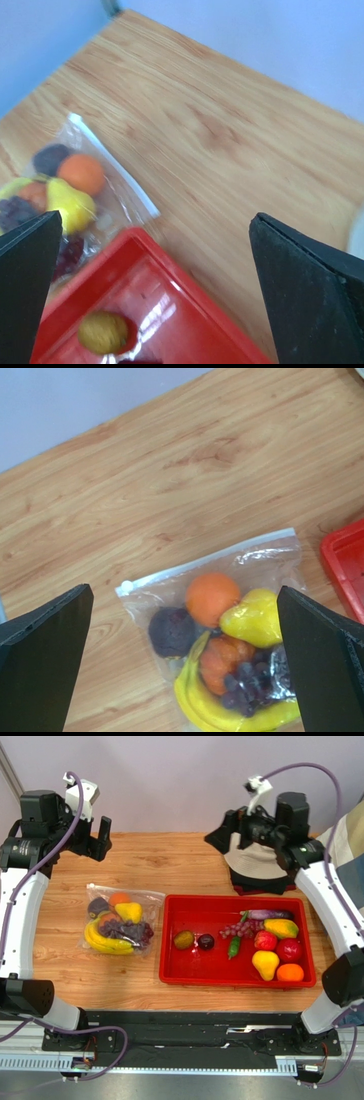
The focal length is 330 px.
left/right distance from the fingertips to the zipper at (x=120, y=170)
Give it in mm. Reply in plain English.
With respect to the gripper tips, the lateral displacement of the zipper at (x=120, y=170) is 61 millimetres to the left.

Would the gripper still be short of the zipper at (x=120, y=170) after advancing 670 millimetres in the direction it points? Answer yes or no.
no

